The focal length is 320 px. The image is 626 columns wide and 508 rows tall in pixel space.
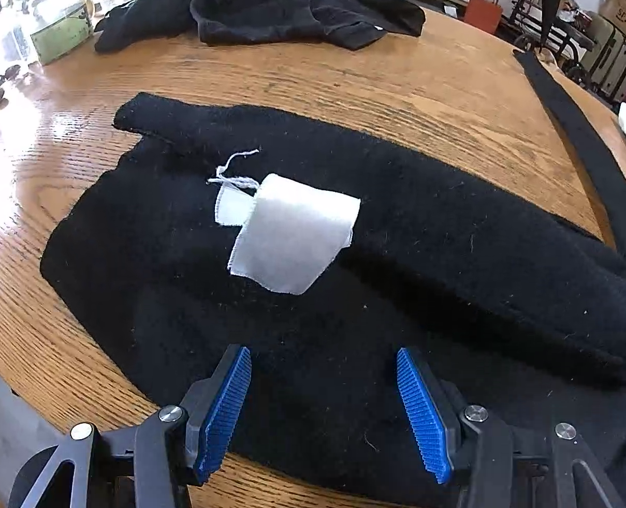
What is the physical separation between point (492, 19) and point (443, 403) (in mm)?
2184

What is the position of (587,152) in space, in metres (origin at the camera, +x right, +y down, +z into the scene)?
(0.304, -0.119, 0.246)

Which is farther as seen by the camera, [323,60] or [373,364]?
[323,60]

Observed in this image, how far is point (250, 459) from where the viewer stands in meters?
0.115

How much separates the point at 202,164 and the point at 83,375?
0.436ft

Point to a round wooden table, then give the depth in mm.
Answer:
(379, 86), 266 mm

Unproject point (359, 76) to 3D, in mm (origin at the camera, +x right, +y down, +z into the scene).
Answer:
(43, -171, 271)

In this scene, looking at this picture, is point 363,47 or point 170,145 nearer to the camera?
point 170,145

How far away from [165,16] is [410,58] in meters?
0.296

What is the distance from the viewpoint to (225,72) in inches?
10.20

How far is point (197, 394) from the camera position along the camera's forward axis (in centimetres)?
8.1

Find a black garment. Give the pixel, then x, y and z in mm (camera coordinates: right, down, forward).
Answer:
(379, 277), at (29, 10, 137)

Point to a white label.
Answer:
[291, 238]

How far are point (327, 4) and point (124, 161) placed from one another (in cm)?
30.7

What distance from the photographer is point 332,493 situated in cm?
11.3

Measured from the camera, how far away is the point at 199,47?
28.5cm

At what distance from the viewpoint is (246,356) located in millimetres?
110

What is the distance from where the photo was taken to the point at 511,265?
0.126 metres

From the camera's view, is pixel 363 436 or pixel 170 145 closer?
pixel 363 436

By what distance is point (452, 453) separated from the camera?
5.9cm

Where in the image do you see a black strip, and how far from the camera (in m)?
(581,137), 0.258 m
